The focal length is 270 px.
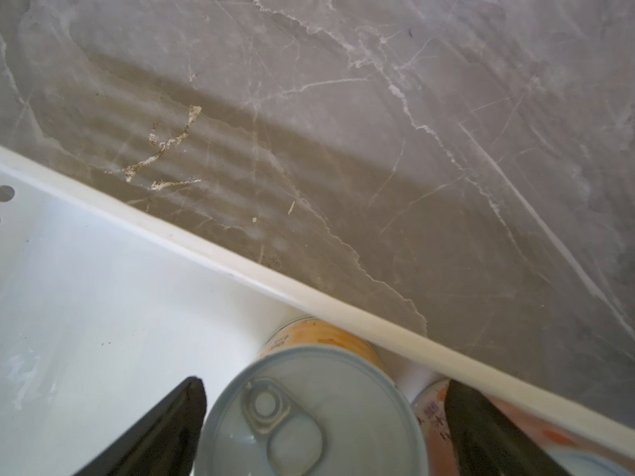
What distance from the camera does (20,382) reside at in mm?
151

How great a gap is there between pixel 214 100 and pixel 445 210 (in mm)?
155

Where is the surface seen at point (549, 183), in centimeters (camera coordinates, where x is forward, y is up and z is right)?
(16.1, 3.1, 14.1)

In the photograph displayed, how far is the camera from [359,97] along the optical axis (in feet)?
0.553

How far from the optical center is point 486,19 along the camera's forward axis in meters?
0.175

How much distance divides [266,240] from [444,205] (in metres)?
0.107

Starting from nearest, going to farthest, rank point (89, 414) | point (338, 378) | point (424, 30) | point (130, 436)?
1. point (130, 436)
2. point (338, 378)
3. point (89, 414)
4. point (424, 30)

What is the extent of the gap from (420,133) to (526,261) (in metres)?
0.094

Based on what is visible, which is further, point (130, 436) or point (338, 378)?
point (338, 378)

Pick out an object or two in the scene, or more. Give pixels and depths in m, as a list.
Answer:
- yellow can (315, 411): 0.091 m

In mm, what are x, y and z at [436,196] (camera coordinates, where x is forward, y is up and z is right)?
(160, 23, 71)

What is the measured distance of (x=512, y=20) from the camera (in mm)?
175

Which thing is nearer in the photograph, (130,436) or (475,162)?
(130,436)

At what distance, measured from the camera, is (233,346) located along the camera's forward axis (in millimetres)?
149

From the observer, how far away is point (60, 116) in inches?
6.65

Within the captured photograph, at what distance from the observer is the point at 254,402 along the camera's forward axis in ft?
0.301

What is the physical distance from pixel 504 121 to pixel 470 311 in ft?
0.366

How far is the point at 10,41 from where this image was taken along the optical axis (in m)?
0.176
